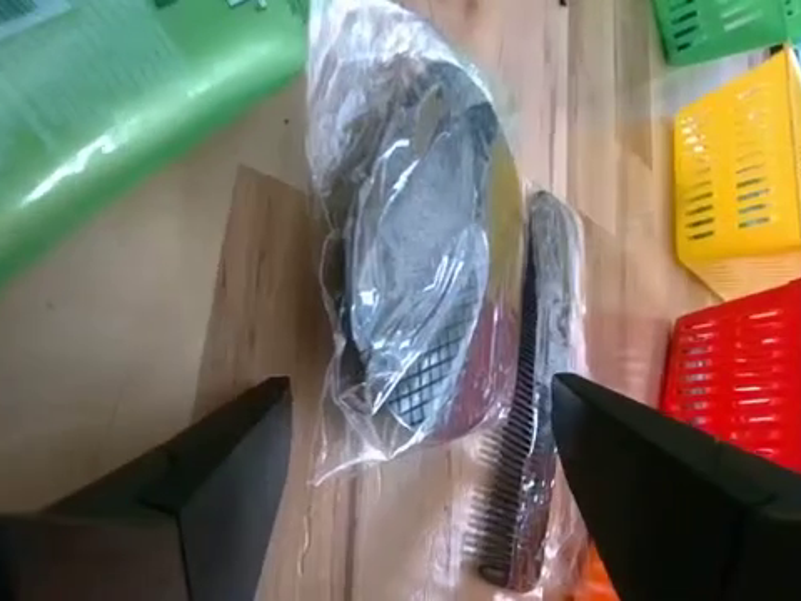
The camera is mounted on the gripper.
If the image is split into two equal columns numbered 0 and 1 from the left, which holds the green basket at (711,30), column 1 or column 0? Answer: column 1
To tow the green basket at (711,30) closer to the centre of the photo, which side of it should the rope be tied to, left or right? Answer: left
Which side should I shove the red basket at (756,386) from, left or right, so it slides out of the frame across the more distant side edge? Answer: right
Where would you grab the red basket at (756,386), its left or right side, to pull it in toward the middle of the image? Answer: left
